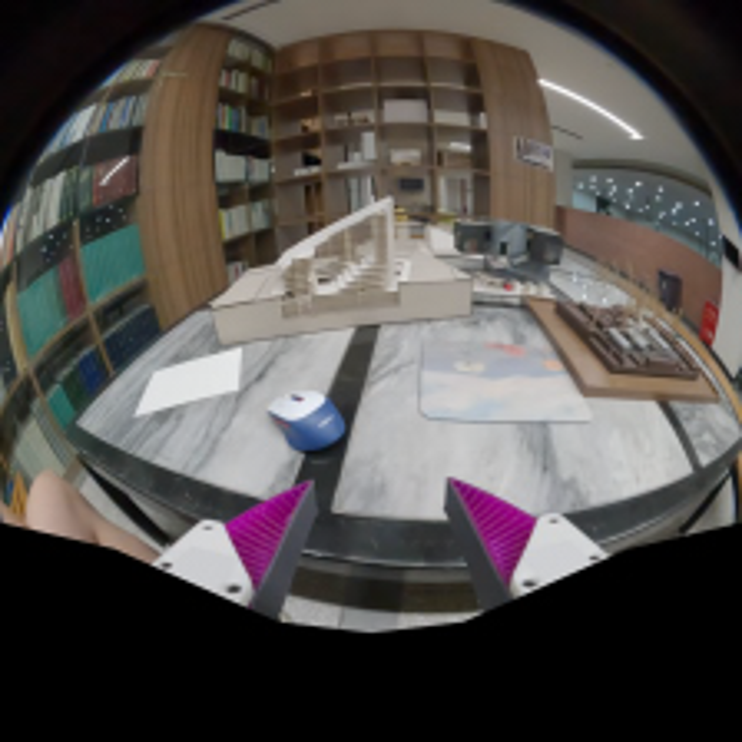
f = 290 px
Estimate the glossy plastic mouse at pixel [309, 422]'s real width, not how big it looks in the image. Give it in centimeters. Something like 6.5 cm.
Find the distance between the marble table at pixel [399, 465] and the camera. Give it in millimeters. Its depth is about 294 mm.
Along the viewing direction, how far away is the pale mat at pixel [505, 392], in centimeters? The depth is 38.2 cm.
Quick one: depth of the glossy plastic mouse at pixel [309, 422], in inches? I'd estimate 12.2 in.
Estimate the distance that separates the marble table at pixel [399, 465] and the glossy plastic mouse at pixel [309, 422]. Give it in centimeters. 10.7 cm or so.
